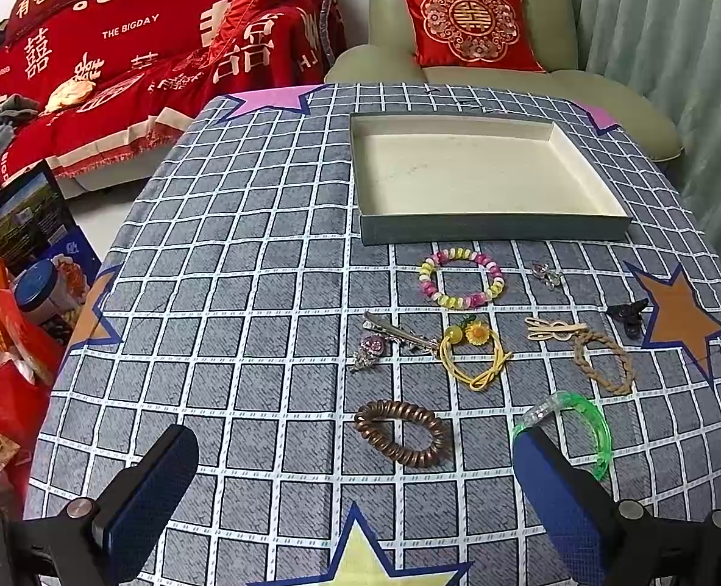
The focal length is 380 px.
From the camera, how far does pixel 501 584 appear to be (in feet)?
0.55

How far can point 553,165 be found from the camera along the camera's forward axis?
0.43 m

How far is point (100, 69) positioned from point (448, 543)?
79.57 inches

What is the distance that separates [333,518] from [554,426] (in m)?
0.16

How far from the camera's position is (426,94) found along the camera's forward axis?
1.844 feet

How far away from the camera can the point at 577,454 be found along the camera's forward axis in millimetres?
215

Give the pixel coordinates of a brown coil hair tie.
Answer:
(403, 432)

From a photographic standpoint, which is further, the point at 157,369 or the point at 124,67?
the point at 124,67

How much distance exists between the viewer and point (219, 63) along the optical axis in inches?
34.03

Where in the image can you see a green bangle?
[575, 432]

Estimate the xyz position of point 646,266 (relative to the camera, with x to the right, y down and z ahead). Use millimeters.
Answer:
(311, -35, 322)

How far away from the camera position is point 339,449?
230mm

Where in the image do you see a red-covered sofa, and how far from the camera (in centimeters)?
(124, 62), 121.3 centimeters

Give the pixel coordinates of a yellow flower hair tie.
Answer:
(473, 353)

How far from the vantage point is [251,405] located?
9.85 inches

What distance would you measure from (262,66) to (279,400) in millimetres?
960

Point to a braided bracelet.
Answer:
[604,362]

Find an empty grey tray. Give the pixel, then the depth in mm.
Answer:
(493, 228), 328 mm

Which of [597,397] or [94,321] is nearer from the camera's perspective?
[597,397]

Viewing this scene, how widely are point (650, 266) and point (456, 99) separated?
39.6 cm

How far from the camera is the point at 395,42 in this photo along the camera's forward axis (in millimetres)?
1063

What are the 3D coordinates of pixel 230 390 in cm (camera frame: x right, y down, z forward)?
(-9.6, 7.0, 25.7)

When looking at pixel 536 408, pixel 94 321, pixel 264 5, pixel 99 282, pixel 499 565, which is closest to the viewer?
pixel 499 565
